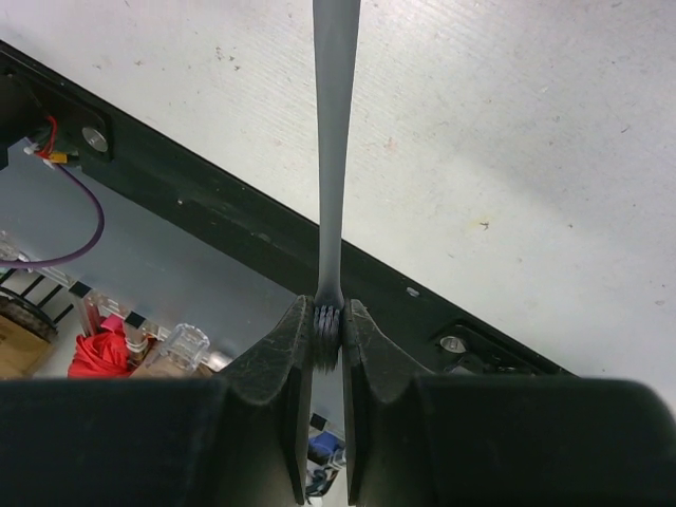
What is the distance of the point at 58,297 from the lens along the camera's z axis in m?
1.91

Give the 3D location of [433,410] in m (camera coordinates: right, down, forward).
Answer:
(0.007, 0.012, 0.031)

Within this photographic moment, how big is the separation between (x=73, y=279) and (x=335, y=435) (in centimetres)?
63.2

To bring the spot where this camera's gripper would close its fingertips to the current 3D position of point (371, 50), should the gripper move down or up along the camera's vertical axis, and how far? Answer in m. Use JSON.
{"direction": "up", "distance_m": 0.150}

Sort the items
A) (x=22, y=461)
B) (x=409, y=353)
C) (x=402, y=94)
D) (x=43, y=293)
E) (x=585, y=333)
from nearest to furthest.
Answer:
(x=22, y=461) → (x=402, y=94) → (x=585, y=333) → (x=409, y=353) → (x=43, y=293)

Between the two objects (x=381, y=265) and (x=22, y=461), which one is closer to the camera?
(x=22, y=461)

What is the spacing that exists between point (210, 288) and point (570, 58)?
51.8cm

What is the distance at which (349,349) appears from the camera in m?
0.10

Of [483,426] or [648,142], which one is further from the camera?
[648,142]

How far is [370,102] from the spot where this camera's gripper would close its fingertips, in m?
0.20

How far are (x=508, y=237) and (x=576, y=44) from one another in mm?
151

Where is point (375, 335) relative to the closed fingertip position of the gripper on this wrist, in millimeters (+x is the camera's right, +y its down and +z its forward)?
(13, 2, -46)

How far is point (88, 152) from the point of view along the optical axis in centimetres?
46.1

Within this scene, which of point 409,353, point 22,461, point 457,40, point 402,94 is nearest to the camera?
point 22,461

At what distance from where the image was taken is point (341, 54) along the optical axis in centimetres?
10.1

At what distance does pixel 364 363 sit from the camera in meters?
0.08

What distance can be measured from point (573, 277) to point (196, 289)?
1.633 feet

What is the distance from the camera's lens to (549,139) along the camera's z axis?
0.878ft

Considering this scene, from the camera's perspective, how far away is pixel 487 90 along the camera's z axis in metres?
0.26

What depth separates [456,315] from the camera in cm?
43.6

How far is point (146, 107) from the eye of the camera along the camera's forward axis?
15.29 inches

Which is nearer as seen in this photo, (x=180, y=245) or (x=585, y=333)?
(x=585, y=333)

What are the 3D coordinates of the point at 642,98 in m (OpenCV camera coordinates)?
(0.173, -0.086, 0.231)

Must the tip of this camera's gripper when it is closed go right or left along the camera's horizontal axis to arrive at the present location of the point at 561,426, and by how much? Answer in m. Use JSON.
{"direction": "right", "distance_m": 0.020}

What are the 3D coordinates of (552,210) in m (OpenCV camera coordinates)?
(0.160, -0.030, 0.304)

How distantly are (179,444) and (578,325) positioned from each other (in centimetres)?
42.5
